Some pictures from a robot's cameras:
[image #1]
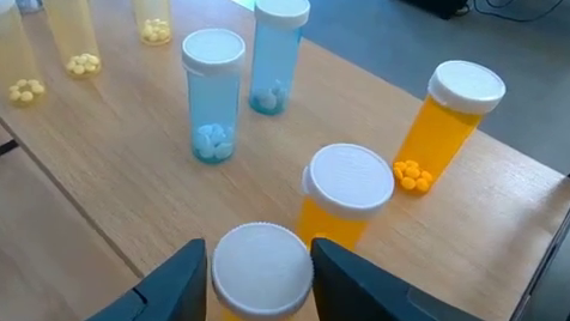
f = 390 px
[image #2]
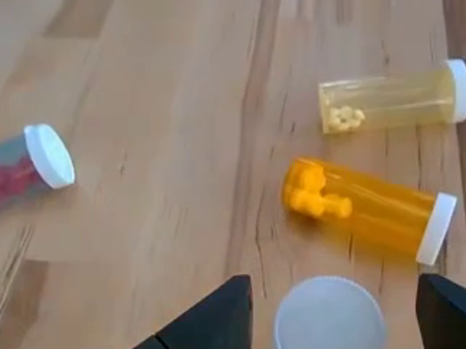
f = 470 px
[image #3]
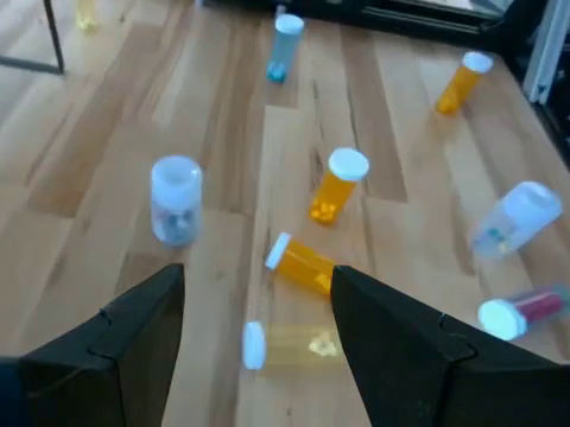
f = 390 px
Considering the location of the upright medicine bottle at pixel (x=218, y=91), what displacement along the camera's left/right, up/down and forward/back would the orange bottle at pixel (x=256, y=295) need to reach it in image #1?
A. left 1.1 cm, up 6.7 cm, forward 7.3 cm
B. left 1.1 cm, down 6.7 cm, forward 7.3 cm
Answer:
A. left 1.1 cm, up 6.7 cm, forward 7.3 cm
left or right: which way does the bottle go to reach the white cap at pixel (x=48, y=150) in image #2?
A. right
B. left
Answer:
B. left
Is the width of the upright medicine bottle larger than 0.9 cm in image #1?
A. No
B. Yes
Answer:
B. Yes
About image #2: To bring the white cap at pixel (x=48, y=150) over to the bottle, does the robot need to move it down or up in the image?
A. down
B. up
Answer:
A. down
